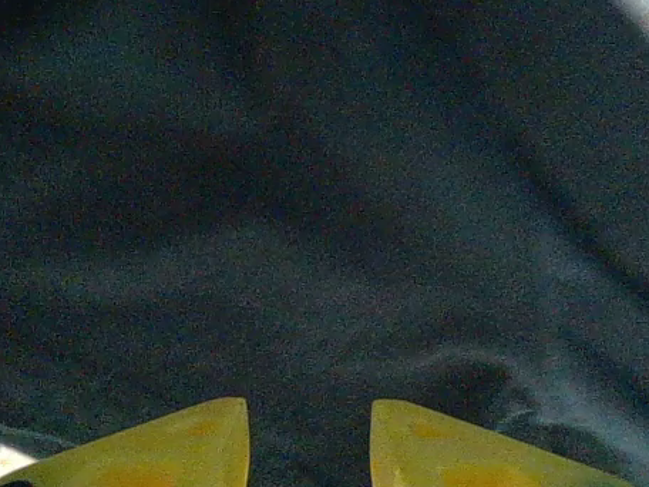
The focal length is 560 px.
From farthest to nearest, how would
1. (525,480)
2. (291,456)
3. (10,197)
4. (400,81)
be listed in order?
(291,456) > (400,81) > (10,197) > (525,480)

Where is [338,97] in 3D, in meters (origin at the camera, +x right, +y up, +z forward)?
(0.004, 0.041, 0.154)

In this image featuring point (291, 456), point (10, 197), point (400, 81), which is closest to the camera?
point (10, 197)

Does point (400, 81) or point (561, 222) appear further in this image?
point (561, 222)

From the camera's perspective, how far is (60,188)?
0.141m

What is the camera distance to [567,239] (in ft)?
0.643

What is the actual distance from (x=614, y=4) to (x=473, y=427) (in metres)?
0.160

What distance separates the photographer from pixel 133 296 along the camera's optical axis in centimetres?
15.4

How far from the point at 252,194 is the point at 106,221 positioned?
0.041 m

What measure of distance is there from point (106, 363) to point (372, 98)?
10.8 cm

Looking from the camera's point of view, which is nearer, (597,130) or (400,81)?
(400,81)

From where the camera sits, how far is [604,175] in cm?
19.6

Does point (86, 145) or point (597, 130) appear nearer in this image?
point (86, 145)

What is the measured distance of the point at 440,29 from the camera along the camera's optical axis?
0.528 ft

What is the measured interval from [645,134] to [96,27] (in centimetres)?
18.2

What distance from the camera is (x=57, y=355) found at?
0.154m

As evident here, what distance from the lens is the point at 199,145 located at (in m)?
0.149

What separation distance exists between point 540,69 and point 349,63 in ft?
0.214

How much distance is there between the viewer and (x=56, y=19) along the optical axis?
0.128 meters

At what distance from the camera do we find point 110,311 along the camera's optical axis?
0.503ft

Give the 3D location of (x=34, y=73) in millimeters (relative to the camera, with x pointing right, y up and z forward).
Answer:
(-71, 42, 131)

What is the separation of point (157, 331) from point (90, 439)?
3.9 cm

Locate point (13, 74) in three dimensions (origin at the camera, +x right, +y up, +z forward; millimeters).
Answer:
(-76, 41, 130)
